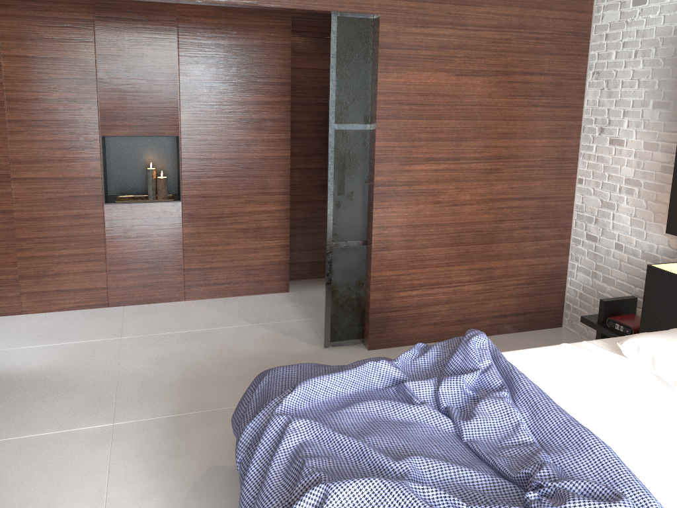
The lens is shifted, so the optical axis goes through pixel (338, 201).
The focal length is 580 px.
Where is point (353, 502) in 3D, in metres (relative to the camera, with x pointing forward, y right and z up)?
(1.51, 0.04, -0.78)

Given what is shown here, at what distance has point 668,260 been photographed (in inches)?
133

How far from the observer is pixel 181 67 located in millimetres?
4291

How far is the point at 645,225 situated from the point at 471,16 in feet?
5.40

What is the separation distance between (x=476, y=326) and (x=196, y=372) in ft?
6.18

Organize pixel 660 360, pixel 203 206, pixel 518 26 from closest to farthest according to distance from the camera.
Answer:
pixel 660 360
pixel 518 26
pixel 203 206

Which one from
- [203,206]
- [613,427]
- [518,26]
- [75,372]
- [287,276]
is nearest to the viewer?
[613,427]

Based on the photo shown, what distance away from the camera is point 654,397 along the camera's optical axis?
7.88ft

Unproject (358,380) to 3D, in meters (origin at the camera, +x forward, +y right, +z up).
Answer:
(2.28, 0.08, -0.70)

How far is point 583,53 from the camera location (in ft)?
12.8

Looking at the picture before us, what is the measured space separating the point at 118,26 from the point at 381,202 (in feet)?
7.38

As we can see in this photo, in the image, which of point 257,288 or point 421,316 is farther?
point 257,288

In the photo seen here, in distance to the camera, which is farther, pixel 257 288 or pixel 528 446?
pixel 257 288

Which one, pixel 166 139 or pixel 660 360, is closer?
pixel 660 360

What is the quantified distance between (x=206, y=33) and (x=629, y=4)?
2848 mm

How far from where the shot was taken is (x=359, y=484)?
1.54 m

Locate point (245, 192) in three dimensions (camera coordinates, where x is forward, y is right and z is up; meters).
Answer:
(4.61, -0.73, 0.07)

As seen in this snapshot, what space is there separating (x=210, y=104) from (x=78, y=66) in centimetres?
94

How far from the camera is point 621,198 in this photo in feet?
12.1

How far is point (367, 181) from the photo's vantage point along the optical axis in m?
3.68

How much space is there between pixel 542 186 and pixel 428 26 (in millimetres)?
1362

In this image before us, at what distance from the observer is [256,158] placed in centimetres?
458

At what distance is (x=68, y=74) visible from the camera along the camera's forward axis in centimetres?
407
